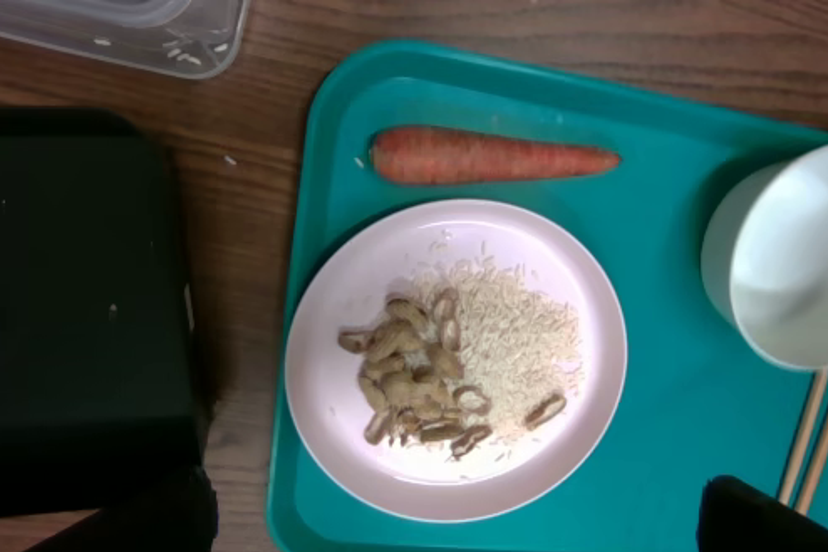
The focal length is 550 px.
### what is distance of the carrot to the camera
roughly 25.6 cm

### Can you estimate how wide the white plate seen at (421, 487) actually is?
roughly 18.7 cm

